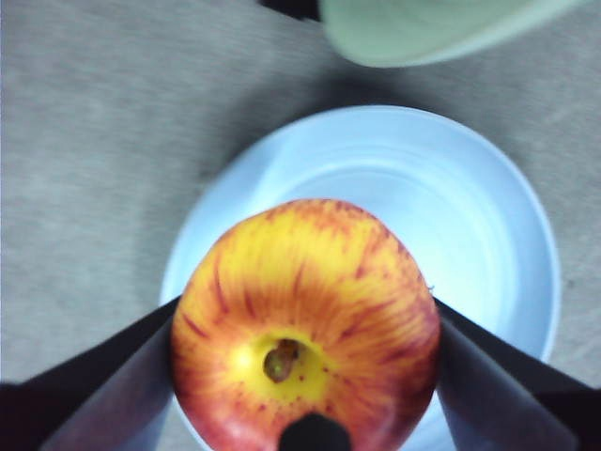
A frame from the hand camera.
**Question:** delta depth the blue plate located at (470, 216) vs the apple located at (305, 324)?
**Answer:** about 14.2 cm

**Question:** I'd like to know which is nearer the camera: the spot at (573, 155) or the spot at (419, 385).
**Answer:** the spot at (419, 385)

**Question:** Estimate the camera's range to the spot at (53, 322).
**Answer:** about 20.2 cm

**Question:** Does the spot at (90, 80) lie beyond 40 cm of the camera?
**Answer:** no

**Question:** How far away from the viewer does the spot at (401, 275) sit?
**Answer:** about 9.5 cm

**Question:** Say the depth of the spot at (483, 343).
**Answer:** about 10.0 cm

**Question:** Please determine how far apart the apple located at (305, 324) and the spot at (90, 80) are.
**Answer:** about 16.5 cm

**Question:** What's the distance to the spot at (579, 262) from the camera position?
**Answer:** about 25.5 cm

